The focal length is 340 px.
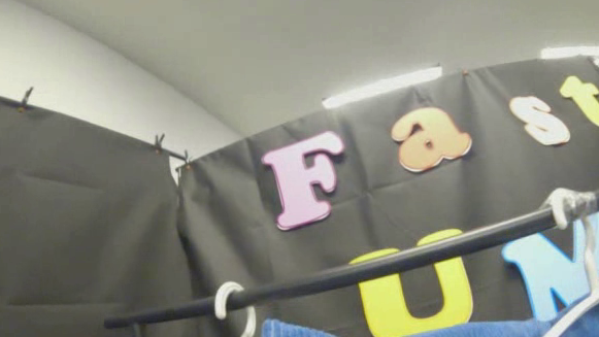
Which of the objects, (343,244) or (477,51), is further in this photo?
(477,51)

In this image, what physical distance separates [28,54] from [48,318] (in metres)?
1.437

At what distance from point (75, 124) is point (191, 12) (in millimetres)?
1283

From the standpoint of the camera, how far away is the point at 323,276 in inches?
9.58

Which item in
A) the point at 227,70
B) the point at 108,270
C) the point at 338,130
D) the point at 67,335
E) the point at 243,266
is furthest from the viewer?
the point at 227,70

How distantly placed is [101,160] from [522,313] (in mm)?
1385

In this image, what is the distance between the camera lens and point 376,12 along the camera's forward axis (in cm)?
203.6

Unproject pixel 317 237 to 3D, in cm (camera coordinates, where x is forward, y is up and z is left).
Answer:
(96.2, -23.2, -5.4)

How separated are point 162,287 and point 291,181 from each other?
57.1cm

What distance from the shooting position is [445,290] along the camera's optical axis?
28.95 inches

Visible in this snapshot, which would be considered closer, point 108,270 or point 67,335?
point 67,335

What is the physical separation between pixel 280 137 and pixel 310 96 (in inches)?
67.86

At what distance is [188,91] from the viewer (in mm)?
2506

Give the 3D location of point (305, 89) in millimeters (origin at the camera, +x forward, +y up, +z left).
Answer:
(2752, 776, -66)

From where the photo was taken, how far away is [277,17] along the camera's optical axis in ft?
6.659

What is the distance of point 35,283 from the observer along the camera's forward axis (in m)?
0.547

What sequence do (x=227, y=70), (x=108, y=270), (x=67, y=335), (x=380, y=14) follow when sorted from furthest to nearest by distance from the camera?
(x=227, y=70)
(x=380, y=14)
(x=108, y=270)
(x=67, y=335)

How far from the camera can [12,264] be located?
1.718 ft

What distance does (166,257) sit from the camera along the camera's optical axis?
38.61 inches

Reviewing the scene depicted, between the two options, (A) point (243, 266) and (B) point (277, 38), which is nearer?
(A) point (243, 266)

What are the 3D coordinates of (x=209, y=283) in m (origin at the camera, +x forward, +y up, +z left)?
(0.951, -0.409, 0.283)

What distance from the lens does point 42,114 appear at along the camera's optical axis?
0.883 metres

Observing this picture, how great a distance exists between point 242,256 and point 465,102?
38.22 inches
